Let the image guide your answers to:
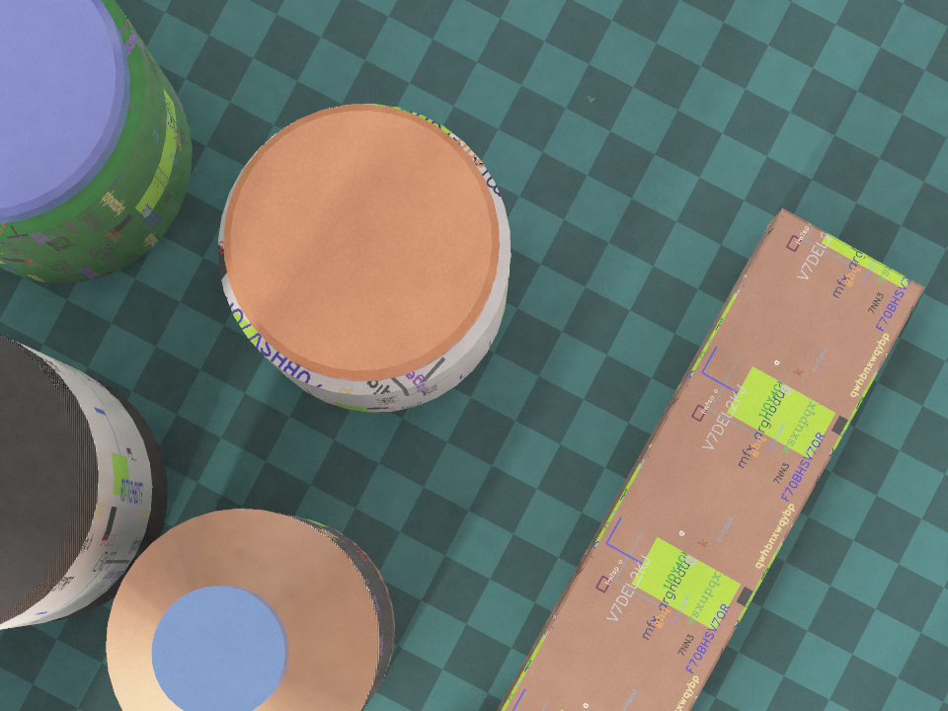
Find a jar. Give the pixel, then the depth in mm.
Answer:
(366,256), 714 mm

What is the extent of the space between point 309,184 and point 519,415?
0.454 ft

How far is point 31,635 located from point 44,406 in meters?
0.204

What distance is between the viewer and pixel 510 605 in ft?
2.696

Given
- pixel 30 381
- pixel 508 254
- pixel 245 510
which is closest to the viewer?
pixel 30 381

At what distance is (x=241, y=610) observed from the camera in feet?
2.040

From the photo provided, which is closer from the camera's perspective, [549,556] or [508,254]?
[508,254]

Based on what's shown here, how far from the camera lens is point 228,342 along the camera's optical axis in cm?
82.8

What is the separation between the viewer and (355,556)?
733 mm

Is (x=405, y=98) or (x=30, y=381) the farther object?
(x=405, y=98)

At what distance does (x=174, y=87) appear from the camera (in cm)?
83.3

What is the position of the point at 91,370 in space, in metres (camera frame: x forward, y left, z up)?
(0.827, 0.114, -0.005)

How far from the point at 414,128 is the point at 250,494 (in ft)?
0.511

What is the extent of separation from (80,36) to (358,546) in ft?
0.656

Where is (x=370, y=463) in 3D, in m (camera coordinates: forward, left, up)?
(0.825, 0.031, -0.032)

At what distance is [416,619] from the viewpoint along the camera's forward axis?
32.35 inches

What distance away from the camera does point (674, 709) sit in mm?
782

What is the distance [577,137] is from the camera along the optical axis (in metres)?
0.832
